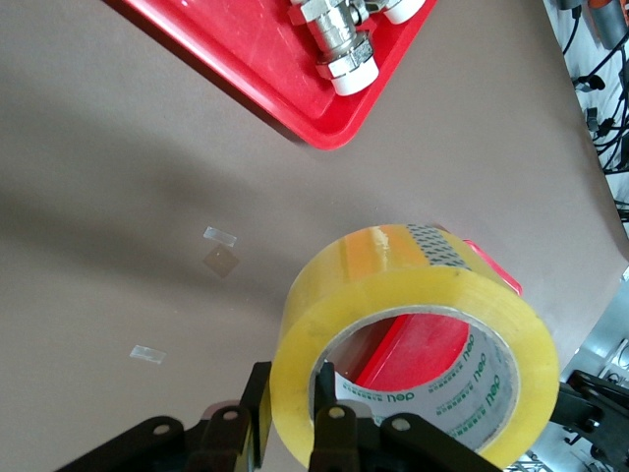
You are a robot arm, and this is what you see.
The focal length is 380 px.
Estimate how far from the lens the tape at (413, 325) is. -> 0.545 metres
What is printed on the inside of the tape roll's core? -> Repeated green lettering is printed on a white background.
Estimate the camera's range to the surface at (46, 40). -> 0.240 metres
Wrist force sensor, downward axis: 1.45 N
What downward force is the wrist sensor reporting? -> 1.45 N
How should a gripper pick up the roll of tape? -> Pinch its ring wall, one finger inside
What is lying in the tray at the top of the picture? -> It is a metal fitting, like a pipe or valve part, with white ends.
Is the surface at (596, 285) more than 0.6 metres from where the picture was taken? Reply YES or NO. -> YES
Compare the depth of the surface at (572, 273) and the surface at (333, 445); which is closer to the camera? -> the surface at (333, 445)
